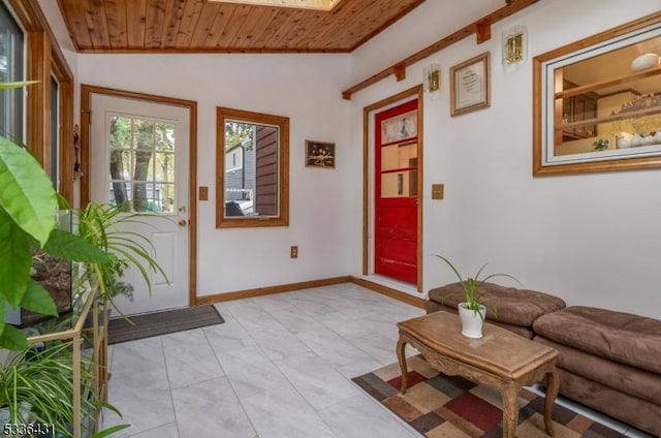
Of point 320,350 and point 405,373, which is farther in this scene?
point 320,350

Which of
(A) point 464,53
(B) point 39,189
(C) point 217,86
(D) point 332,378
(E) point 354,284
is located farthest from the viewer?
(E) point 354,284

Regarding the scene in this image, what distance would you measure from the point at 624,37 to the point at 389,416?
2.53m

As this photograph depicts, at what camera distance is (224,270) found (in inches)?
138

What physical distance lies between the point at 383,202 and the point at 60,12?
321cm

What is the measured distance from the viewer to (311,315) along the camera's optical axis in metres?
3.06

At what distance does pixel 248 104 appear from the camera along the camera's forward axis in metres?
3.62

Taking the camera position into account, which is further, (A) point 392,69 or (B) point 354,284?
(B) point 354,284

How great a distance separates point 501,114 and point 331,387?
234 cm

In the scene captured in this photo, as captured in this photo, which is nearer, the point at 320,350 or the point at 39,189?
the point at 39,189

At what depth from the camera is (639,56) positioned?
6.40 ft

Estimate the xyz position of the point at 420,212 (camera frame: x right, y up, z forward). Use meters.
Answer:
(0.90, 0.07, 3.31)

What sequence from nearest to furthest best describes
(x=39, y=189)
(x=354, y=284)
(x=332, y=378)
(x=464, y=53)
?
(x=39, y=189)
(x=332, y=378)
(x=464, y=53)
(x=354, y=284)

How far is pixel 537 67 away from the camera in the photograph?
2.38 m

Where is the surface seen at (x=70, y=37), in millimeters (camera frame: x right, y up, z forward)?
(-2004, 1398, 2574)

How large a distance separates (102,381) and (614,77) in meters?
3.36

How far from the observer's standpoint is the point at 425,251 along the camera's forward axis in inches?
129

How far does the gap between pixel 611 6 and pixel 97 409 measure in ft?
11.2

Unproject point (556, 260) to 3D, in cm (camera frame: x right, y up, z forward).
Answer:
(156, -29, 230)

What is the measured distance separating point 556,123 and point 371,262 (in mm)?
2405

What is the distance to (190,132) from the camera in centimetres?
331

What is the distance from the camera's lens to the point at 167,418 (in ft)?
5.28

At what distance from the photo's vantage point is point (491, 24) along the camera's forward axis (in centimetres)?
266
